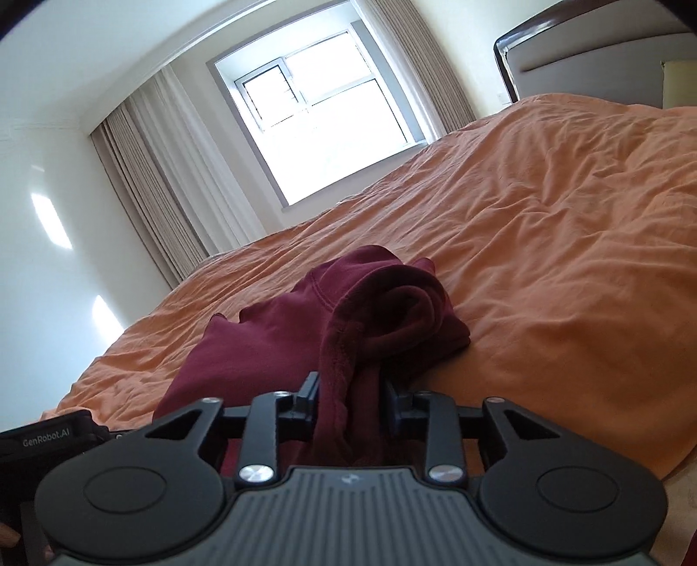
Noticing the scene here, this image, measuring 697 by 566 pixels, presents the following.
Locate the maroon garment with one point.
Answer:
(348, 331)

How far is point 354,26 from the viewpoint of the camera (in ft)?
8.101

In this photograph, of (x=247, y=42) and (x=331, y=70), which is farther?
(x=331, y=70)

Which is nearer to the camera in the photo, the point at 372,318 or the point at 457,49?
the point at 372,318

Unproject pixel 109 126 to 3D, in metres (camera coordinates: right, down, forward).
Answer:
(-2.395, -1.745, 2.167)

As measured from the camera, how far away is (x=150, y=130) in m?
2.288

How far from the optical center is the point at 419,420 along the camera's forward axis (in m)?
0.093

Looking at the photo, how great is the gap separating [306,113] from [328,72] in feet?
1.802

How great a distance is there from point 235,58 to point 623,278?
136.74 inches

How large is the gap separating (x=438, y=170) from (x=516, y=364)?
64.2 centimetres

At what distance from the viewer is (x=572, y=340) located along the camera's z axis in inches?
5.36

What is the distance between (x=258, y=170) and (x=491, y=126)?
2447 millimetres

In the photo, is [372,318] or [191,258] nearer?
[372,318]

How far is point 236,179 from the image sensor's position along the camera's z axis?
265.7 centimetres

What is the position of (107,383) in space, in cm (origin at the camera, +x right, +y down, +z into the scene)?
(-50.1, 16.5, 51.4)

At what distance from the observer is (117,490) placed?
0.042 meters

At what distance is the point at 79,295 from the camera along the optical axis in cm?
169.4

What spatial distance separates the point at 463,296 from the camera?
0.799 ft
